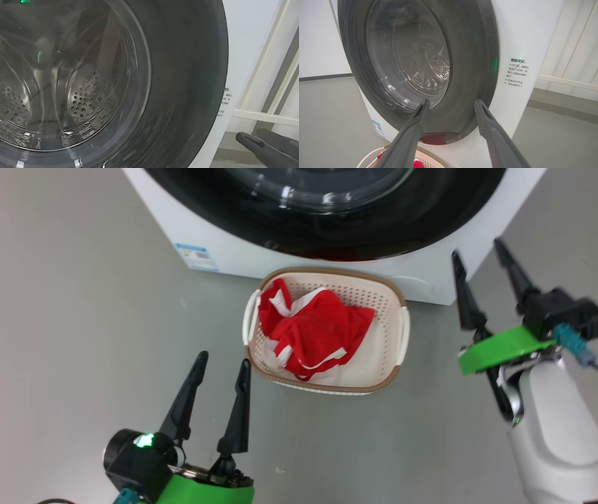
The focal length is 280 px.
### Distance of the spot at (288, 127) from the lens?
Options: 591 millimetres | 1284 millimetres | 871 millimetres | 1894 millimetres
1894 millimetres

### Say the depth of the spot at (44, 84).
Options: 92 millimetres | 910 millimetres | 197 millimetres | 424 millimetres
424 millimetres

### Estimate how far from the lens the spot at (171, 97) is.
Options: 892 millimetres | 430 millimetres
430 millimetres

